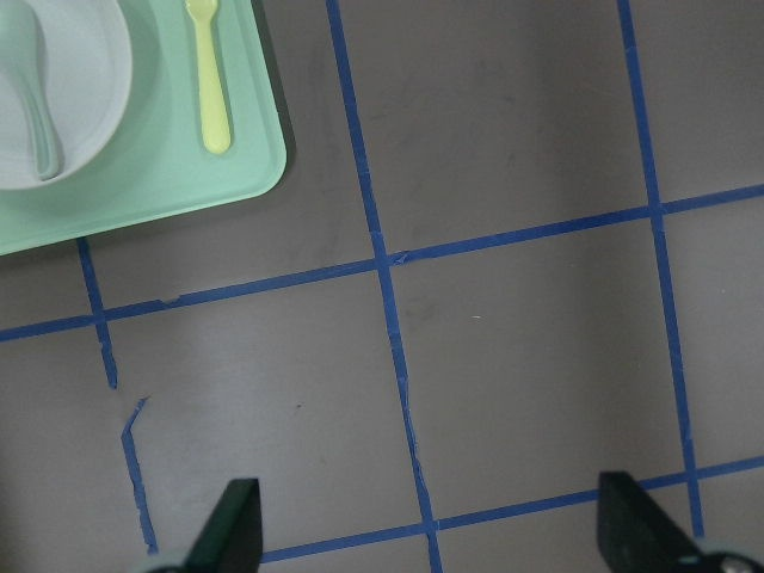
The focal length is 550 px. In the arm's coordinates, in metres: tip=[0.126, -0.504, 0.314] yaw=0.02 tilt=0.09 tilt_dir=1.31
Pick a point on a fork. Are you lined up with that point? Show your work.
Fork: at (216, 131)
Going straight down, the gripper lands at: (393, 348)
Offset right in the image ≈ -0.140 m
Offset up in the image ≈ 0.185 m
Image right, in the arm's axes = (cos(yaw), sin(yaw)) = (cos(0.02), sin(0.02)) = (1.000, 0.020)
Image up, in the arm's axes = (-sin(yaw), cos(yaw)) = (-0.020, 1.000)
Move = offset right × image right + offset up × image up = -0.140 × (1.000, 0.020) + 0.185 × (-0.020, 1.000) = (-0.144, 0.182) m
Target = tip + move = (0.126, -0.504) + (-0.144, 0.182) = (-0.018, -0.322) m
Length of the move = √((-0.144)² + 0.182²) = 0.232 m
Lined up (within 0.02 m)? 0.232 ≥ 0.02, so no
